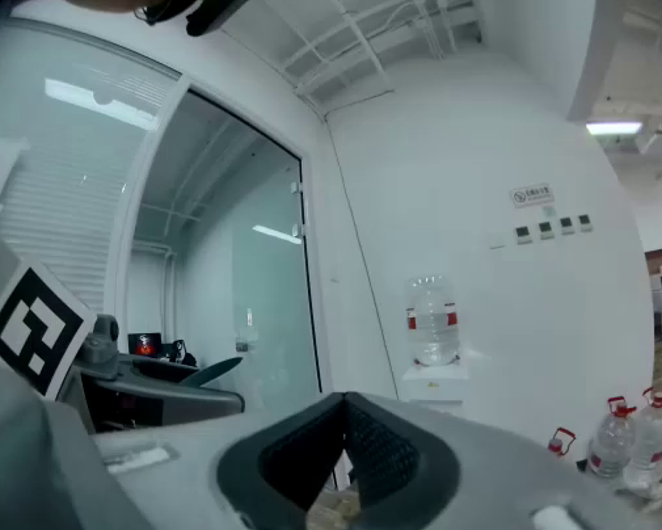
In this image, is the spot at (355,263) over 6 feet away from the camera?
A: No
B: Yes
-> A
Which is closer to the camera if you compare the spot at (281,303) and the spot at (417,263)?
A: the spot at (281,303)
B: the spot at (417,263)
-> B
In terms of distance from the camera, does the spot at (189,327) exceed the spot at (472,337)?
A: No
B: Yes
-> B
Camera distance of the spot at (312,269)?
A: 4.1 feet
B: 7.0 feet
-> A
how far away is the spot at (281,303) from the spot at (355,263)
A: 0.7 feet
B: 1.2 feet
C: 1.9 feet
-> C
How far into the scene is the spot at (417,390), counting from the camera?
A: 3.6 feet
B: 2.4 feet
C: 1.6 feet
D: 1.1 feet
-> B
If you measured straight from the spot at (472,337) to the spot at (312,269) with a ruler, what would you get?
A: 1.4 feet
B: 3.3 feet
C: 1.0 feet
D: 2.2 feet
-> B
